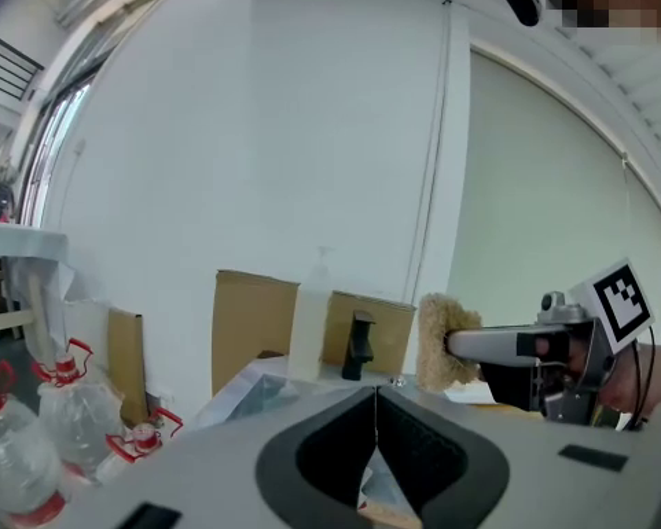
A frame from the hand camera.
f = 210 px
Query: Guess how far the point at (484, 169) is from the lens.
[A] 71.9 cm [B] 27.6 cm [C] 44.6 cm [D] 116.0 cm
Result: A
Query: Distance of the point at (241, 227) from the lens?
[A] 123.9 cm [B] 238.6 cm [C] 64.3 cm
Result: C
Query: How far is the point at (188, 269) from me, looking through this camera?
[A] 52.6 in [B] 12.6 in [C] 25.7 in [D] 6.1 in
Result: C
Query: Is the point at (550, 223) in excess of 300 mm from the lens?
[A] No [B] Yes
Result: B
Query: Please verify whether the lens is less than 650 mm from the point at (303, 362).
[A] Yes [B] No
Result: A
